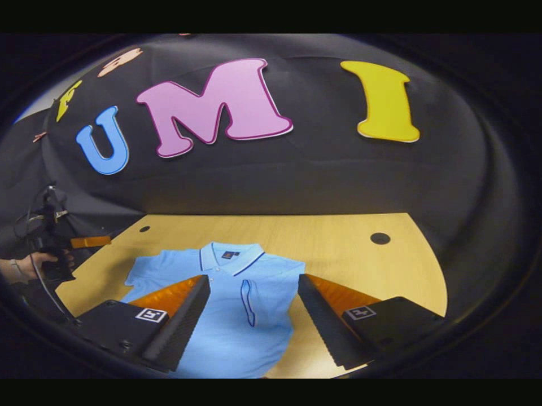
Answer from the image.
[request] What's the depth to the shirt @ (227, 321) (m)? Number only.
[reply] 0.281
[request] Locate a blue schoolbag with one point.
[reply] Not in this picture
